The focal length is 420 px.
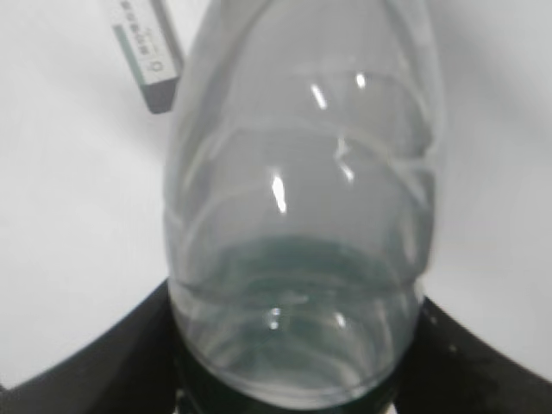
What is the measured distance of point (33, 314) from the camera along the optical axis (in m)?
0.224

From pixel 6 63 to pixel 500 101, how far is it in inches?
7.26

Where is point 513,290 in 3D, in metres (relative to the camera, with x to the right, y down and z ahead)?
(0.097, 0.040, 0.178)

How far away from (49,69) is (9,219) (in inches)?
3.08

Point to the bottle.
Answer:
(297, 258)

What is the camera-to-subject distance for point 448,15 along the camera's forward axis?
0.466 ft

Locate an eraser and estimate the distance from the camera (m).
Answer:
[147, 51], 0.161 m

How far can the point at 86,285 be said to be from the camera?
8.28 inches

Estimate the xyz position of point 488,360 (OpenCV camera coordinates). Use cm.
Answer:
(3.7, 3.0, 7.7)

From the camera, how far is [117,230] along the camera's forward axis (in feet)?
0.634

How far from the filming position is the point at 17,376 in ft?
0.805

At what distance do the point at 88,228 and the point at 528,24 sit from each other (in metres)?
0.190

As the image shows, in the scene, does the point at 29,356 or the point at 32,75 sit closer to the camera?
the point at 32,75

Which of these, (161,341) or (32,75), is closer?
(161,341)

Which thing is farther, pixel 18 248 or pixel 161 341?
pixel 18 248

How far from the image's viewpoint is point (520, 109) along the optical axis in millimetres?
148

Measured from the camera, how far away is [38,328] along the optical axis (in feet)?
0.750

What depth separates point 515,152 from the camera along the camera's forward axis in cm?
15.4

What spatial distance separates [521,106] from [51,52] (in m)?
0.172
